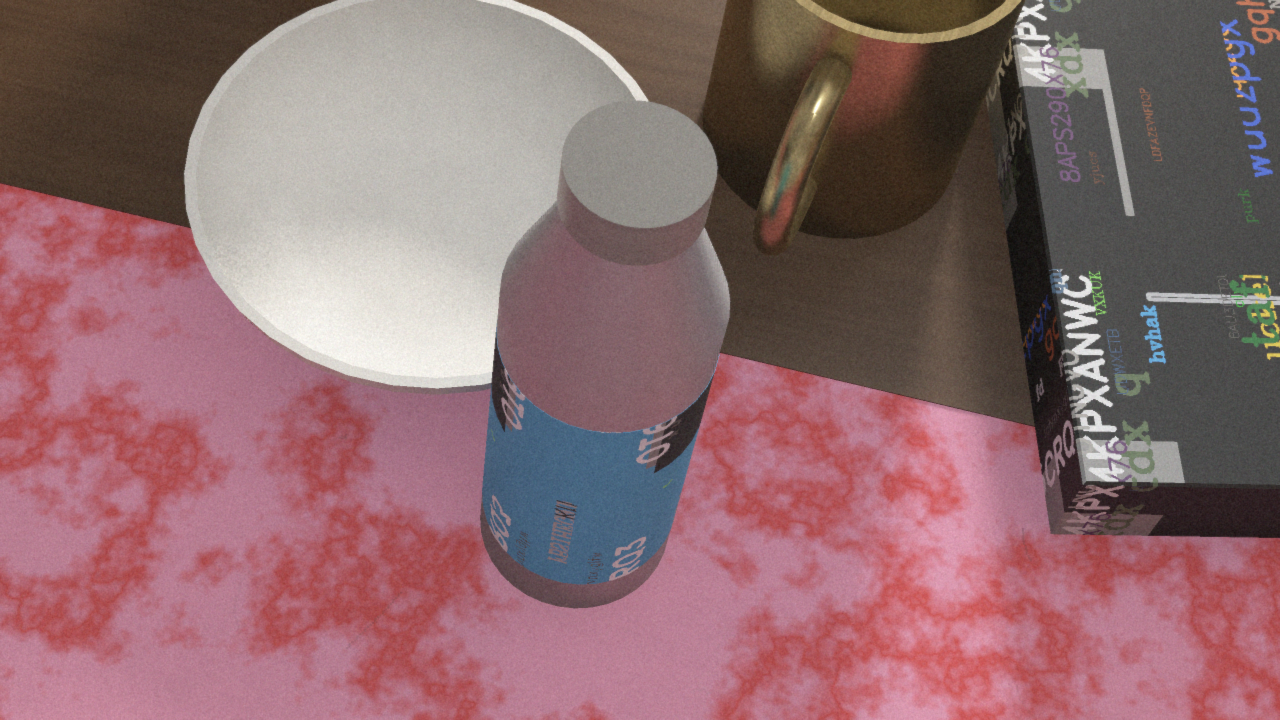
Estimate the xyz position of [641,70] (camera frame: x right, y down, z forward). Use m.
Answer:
(0.000, -0.086, 0.597)

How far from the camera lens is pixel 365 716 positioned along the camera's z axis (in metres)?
0.49

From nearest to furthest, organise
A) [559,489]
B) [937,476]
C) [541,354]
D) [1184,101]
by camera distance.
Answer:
[541,354]
[559,489]
[937,476]
[1184,101]

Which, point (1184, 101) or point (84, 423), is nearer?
point (84, 423)

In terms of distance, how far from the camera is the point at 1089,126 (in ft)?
1.85

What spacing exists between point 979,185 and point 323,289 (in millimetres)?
193

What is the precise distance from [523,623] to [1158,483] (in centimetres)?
16.4

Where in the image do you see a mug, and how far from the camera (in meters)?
(870,97), 0.518 meters

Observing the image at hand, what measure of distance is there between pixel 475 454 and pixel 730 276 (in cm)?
9.1

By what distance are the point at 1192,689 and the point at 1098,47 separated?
18.6cm

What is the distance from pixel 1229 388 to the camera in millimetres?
525

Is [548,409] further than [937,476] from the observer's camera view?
No

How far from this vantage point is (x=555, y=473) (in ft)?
1.47

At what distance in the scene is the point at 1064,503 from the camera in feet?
1.71

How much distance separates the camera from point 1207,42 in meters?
0.58

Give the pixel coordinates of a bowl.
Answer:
(388, 178)

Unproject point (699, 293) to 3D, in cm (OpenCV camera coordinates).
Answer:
(1.2, -1.3, 40.8)

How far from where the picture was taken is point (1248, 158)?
0.56 metres

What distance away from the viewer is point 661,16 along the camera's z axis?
608 millimetres
